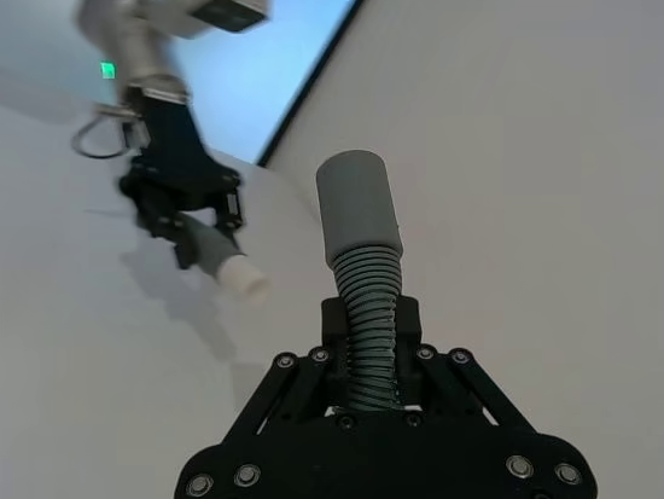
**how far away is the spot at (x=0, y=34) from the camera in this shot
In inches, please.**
25.3 inches

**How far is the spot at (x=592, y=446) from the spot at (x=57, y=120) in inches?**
27.8 inches

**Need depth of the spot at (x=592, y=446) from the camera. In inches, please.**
17.6 inches

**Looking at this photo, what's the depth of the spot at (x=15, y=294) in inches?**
13.7 inches

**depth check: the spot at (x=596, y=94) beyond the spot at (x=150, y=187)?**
yes

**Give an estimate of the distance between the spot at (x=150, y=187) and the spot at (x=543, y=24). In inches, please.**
21.0 inches

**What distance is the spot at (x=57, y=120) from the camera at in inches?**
23.5 inches

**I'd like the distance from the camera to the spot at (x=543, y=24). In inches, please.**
23.5 inches

